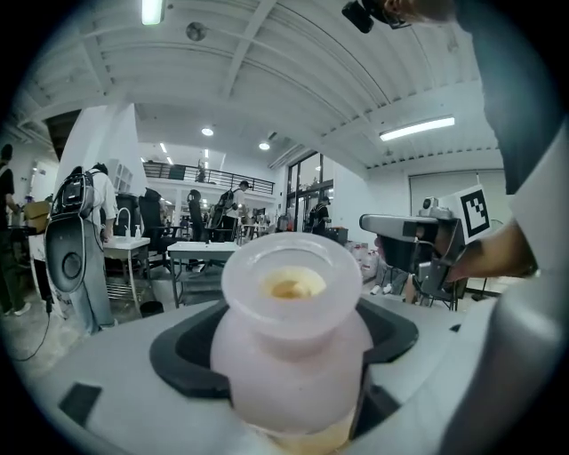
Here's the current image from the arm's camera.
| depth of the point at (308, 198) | 5900 millimetres |
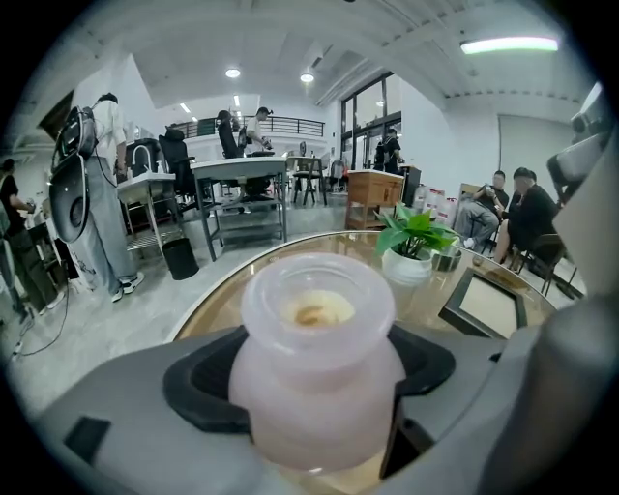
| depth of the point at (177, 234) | 1156 millimetres |
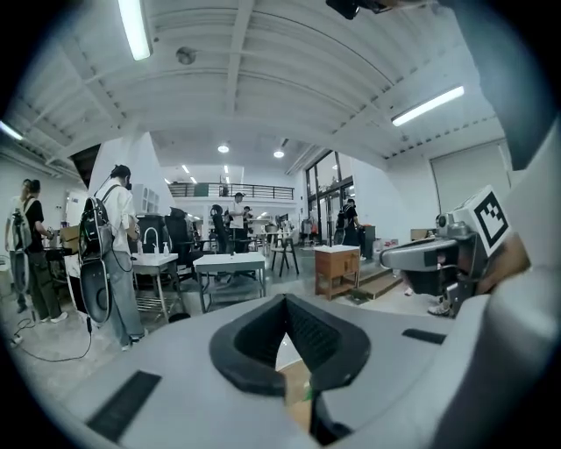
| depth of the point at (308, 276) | 2071 millimetres |
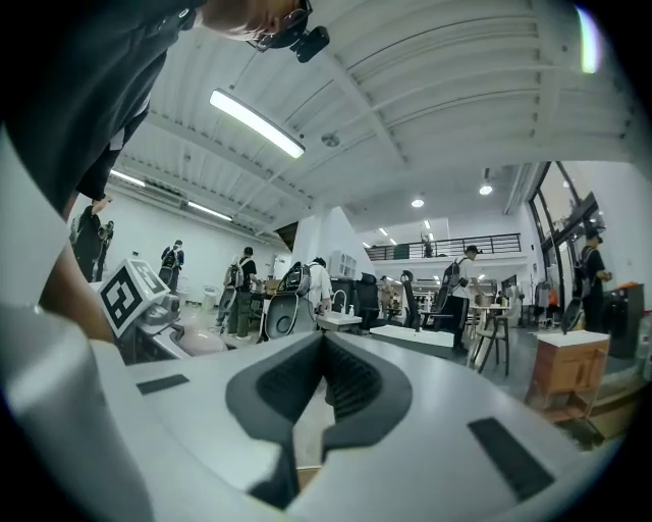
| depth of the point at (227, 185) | 2777 millimetres |
